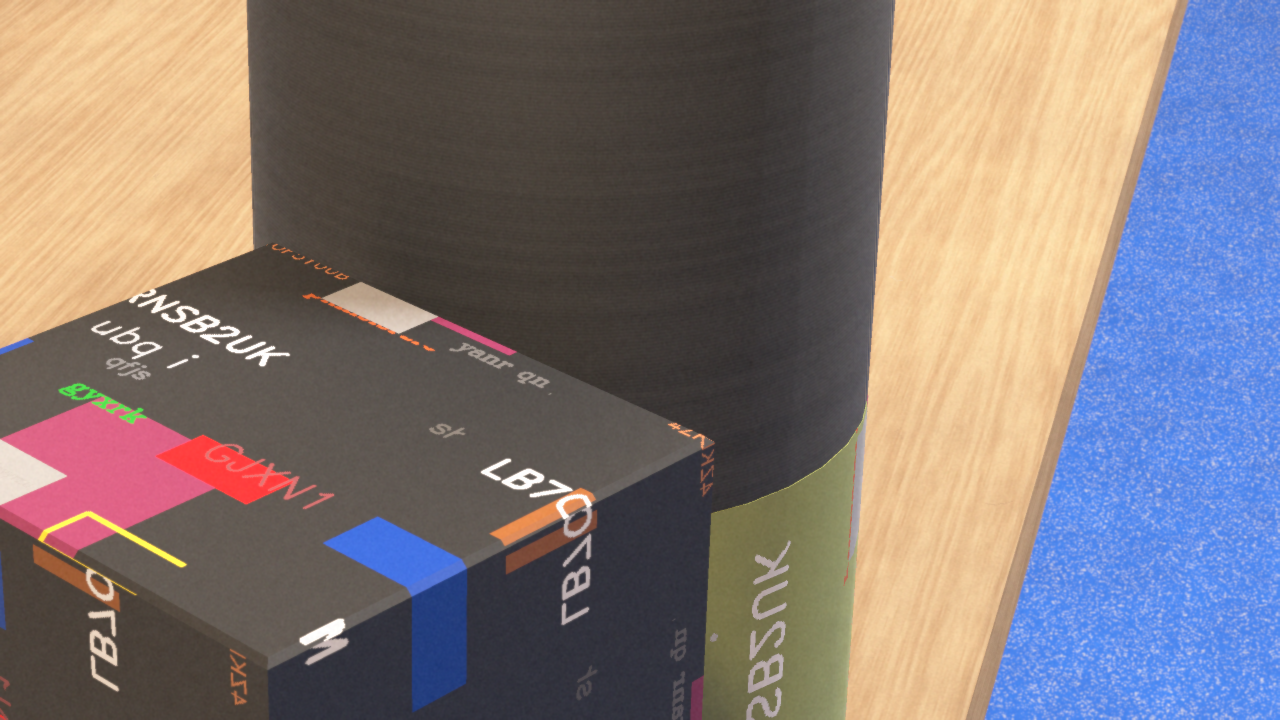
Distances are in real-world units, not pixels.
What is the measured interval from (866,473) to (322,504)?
0.424 m

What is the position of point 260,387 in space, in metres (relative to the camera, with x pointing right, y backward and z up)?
(-0.044, -0.366, -0.003)

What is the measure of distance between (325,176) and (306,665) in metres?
0.107

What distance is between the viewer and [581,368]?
40.7 centimetres

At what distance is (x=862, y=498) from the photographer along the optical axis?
2.445 ft

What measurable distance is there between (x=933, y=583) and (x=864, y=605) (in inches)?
0.76

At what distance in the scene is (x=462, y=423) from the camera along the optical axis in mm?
359

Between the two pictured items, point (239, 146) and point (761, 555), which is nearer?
point (761, 555)

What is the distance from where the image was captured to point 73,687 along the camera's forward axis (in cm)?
33.9

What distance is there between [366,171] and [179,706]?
0.098 metres

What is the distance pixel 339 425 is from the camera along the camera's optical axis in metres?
0.358

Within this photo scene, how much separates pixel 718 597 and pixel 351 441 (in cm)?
9.0

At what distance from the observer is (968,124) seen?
0.953 metres

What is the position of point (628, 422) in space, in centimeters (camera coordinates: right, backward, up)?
(-0.1, -36.1, -0.7)

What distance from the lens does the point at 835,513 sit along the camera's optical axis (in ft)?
1.456

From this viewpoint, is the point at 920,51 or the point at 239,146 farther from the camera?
the point at 920,51

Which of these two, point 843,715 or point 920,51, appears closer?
point 843,715

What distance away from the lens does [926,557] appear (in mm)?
722

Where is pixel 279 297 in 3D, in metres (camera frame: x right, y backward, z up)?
(-0.044, -0.387, 0.008)

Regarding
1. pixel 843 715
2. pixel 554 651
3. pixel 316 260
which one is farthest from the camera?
pixel 843 715

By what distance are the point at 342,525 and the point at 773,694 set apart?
12.2 cm

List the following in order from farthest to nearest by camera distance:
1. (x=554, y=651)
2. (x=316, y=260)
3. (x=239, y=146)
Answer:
(x=239, y=146)
(x=316, y=260)
(x=554, y=651)

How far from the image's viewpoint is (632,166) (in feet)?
1.298
